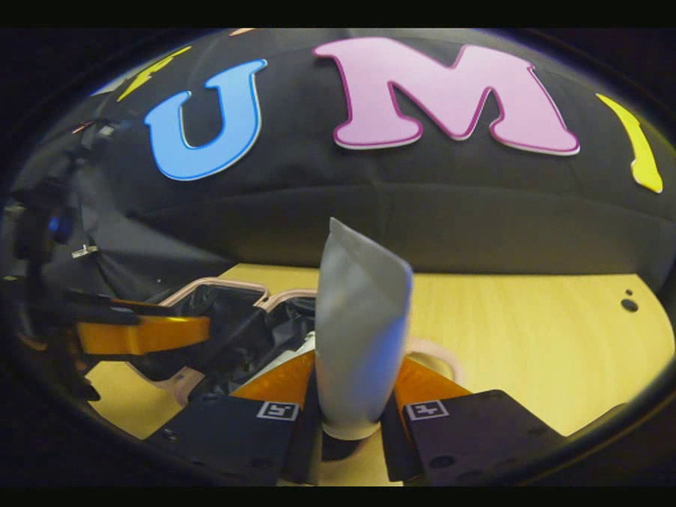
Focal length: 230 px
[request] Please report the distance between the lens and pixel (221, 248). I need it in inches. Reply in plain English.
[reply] The depth of pixel (221, 248) is 22.8 in.
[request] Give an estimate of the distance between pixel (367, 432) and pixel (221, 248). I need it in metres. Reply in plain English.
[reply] A string stretched from pixel (367, 432) to pixel (221, 248) would measure 0.624 m.
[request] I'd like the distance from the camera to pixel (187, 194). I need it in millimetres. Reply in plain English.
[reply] In camera coordinates, pixel (187, 194) has a depth of 430 mm.
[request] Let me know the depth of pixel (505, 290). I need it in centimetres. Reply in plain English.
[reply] Looking through the camera, pixel (505, 290) is about 35.2 cm away.
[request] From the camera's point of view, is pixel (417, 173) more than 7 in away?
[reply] Yes.
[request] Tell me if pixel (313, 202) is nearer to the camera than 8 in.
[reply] No.
